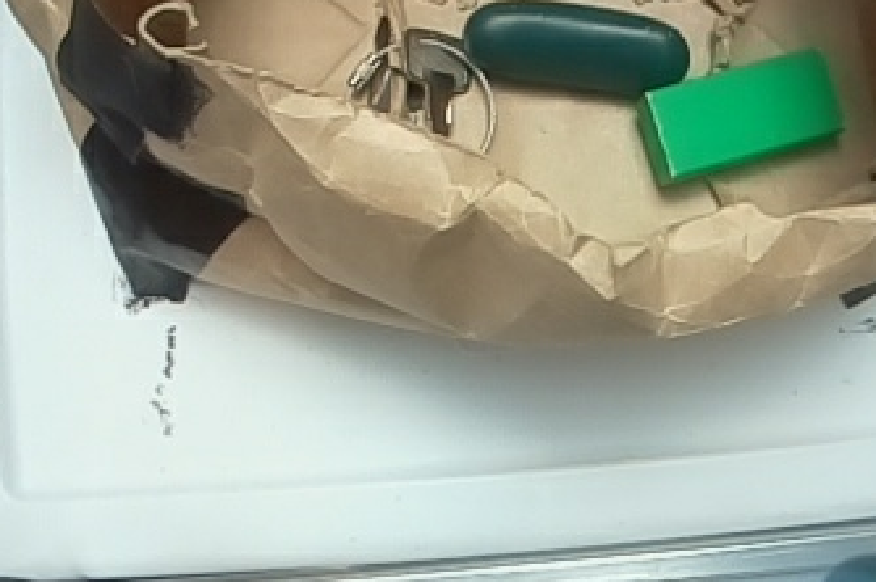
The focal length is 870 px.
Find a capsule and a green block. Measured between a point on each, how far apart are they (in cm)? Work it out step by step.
Capsule: at (575, 45), depth: about 27.9 cm
Green block: at (738, 116), depth: about 27.6 cm
Gap in the image plane: about 5.7 cm
Depth gap = 27.9 - 27.6 = 0.3 cm
Total distance = sqrt(gap in the image plane^2 + depth gap^2) = sqrt(5.7^2 + 0.3^2) = 5.7 cm
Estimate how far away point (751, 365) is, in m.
0.274
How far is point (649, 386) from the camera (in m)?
0.273
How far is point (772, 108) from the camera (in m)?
0.276
